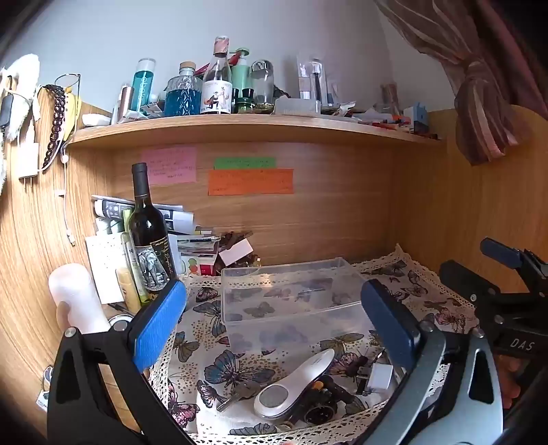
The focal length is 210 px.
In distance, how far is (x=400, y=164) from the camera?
20.12 inches

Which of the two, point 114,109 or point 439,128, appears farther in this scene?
point 439,128

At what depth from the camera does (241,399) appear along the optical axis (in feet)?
0.622

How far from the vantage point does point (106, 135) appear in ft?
0.725

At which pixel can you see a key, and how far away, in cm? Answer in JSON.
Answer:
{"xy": [236, 397], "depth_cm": 19.3}

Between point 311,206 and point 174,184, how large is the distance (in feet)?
1.154

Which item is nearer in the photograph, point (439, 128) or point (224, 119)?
point (224, 119)

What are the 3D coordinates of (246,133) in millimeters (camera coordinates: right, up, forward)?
(-50, 155, 347)

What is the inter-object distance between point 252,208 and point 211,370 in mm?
375

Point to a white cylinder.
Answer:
(75, 298)

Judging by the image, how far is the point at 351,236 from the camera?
59.0 centimetres

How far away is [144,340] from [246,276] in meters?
0.384

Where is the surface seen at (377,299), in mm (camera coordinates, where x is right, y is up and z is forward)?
(48, -36, 84)

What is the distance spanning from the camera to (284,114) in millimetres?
266

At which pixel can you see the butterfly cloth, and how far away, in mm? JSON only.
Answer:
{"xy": [206, 342], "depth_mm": 288}

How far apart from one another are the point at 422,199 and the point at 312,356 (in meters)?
0.452

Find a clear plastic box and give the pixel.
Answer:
(291,301)

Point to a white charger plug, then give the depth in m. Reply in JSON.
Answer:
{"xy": [377, 377], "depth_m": 0.186}

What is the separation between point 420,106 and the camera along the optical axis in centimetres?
36.6

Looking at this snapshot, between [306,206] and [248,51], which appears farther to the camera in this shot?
[306,206]

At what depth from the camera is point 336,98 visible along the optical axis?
44.9cm

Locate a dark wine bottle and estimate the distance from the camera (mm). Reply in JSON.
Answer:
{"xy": [147, 233], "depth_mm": 297}

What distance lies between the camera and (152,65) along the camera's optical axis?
0.288 metres
